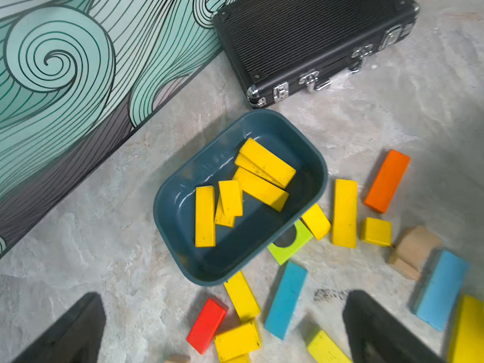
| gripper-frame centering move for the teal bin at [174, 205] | Left: 3.2 inches; down: 7.2 inches. |
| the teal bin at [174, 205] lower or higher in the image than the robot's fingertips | Higher. |
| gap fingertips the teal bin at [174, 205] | 13.7 inches. |
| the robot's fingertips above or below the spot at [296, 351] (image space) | Above. |
